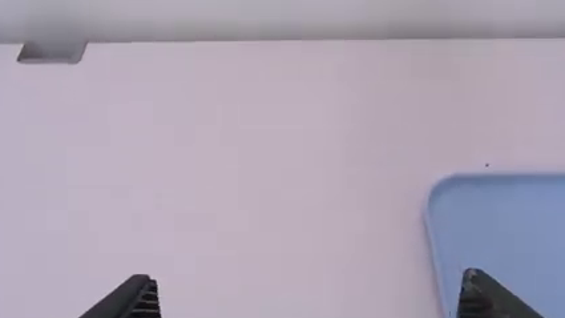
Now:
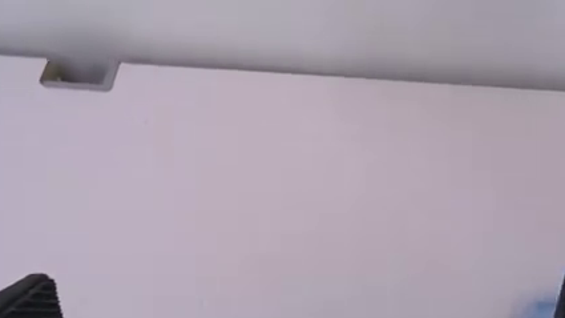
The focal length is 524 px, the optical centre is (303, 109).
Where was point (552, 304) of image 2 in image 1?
[457, 183]
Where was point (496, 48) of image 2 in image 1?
[402, 7]
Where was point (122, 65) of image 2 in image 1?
[90, 45]
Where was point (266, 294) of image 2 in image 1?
[217, 197]
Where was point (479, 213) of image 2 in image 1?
[395, 128]
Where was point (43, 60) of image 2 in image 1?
[18, 45]
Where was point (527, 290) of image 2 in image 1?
[437, 178]
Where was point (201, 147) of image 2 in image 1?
[159, 97]
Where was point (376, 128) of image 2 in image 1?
[308, 74]
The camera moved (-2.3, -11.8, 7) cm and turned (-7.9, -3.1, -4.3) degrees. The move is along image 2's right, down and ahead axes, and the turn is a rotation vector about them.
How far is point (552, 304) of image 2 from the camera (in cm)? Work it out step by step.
Same point in image 1: (457, 183)
Lens distortion: small
Corrected for the turn = (457, 183) rotated by (7.9, 3.1, 4.3) degrees = (483, 123)
Disparity in y = 123 - 304 = -181 px
Pixels from centre = 123 - 109 = 14 px
Depth = (focal length * move down - pixels from centre * move ahead) / disparity = (524 * (-11.8) - 14 * 7) / (-181) = (-6183.2 - 98) / (-181) = -6281.2 / (-181) = 34.7 cm
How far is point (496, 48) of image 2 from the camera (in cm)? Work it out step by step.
Same point in image 1: (402, 7)
Lens distortion: small
Corrected for the turn = (402, 7) rotated by (7.9, 3.1, 4.3) degrees = (447, -63)
Disparity in y = -63 - 48 = -111 px
Pixels from centre = -63 - 109 = -172 px
Depth = (focal length * move down - pixels from centre * move ahead) / disparity = (524 * (-11.8) - (-172) * 7) / (-111) = (-6183.2 - (-1204)) / (-111) = -4979.2 / (-111) = 44.9 cm
